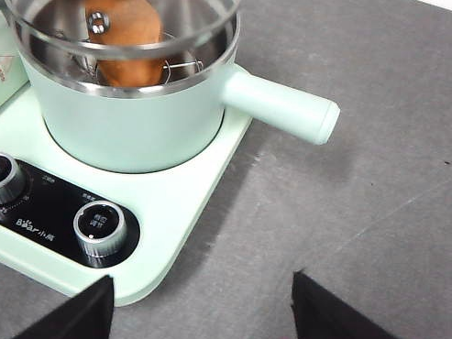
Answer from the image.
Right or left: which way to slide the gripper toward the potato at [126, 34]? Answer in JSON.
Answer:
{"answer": "left"}
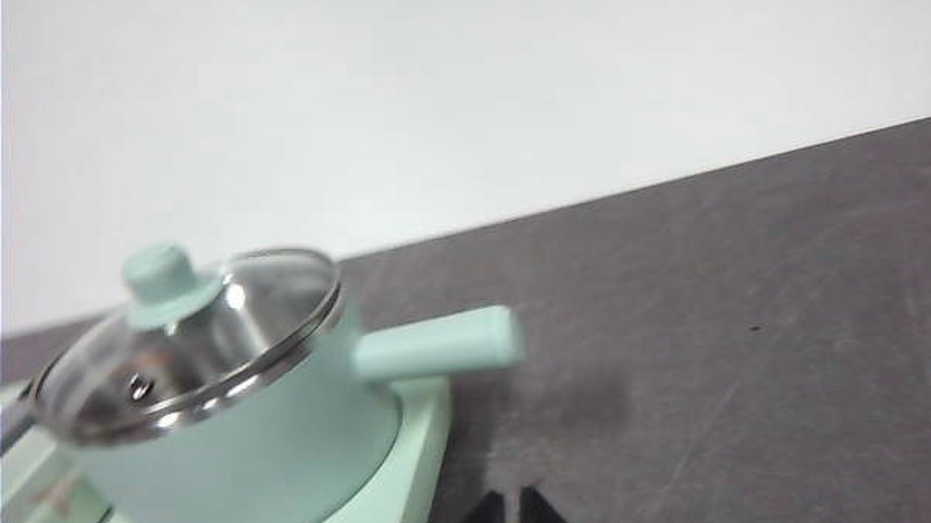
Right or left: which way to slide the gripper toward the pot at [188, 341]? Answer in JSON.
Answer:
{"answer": "left"}
